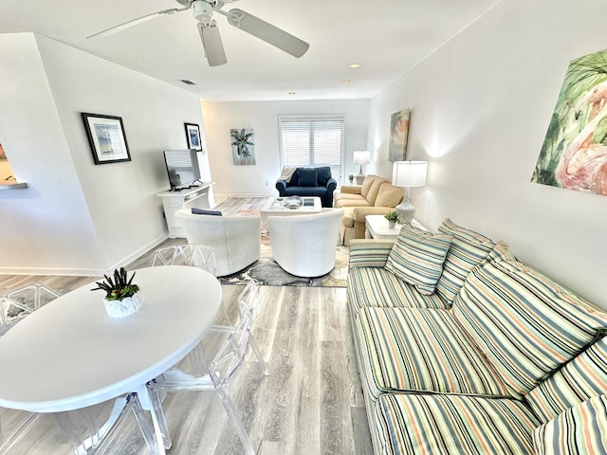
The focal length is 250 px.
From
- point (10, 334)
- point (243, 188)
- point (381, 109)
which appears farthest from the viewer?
point (243, 188)

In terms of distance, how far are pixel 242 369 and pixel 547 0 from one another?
2.87 meters

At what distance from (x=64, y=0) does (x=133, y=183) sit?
2099mm

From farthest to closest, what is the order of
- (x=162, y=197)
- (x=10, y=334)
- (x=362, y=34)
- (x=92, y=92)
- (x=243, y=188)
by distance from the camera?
(x=243, y=188) > (x=162, y=197) > (x=92, y=92) > (x=362, y=34) > (x=10, y=334)

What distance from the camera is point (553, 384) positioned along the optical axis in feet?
3.12

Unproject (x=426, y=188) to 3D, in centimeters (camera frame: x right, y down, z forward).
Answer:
(143, -46, 291)

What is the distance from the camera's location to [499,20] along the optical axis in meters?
1.73

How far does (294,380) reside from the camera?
164 cm

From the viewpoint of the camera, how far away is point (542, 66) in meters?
1.41

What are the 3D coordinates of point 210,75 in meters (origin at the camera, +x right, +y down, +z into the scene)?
(-1.33, -2.17, 3.56)

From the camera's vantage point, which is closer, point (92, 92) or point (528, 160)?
point (528, 160)

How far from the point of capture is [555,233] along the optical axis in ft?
4.40

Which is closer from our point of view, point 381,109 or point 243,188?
point 381,109

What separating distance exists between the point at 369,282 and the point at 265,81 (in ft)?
11.9

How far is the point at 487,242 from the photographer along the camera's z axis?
156 centimetres

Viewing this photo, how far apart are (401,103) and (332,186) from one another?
6.26ft

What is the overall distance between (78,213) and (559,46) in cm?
412

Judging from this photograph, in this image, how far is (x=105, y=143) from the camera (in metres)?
2.92

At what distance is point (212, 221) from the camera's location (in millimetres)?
2561

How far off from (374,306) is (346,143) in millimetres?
5527

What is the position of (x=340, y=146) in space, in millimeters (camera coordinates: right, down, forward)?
(947, -2104, 6469)

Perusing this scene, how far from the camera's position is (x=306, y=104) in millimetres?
6160

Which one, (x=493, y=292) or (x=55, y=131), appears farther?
(x=55, y=131)
